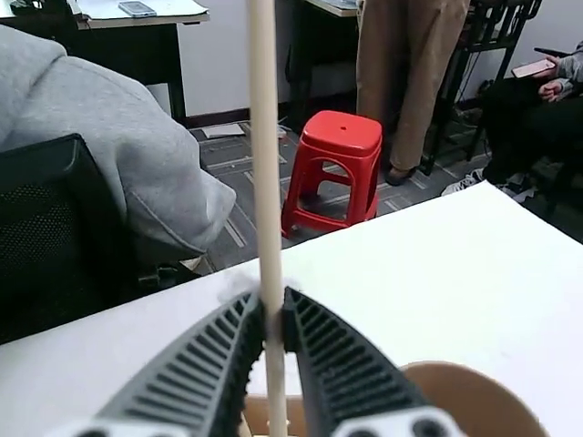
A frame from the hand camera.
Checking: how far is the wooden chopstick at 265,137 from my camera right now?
10.9 cm

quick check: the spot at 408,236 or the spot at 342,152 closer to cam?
the spot at 408,236

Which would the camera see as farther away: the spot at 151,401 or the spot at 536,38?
the spot at 536,38

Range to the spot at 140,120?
42.2 cm

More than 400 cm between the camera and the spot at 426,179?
no

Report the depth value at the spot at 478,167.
204.3 cm

